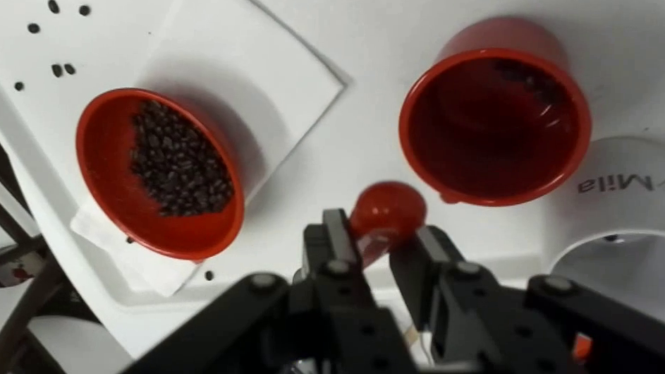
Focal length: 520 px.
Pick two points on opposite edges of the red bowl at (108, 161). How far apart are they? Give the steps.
Physical size ≈ 15.4 cm
Edges: (91, 102), (229, 245)
Apparent size = √((229 - 91)² + (245 - 102)²) = 199 px
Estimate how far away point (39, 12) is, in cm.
45.5
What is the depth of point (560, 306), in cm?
11.6
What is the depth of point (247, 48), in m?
0.385
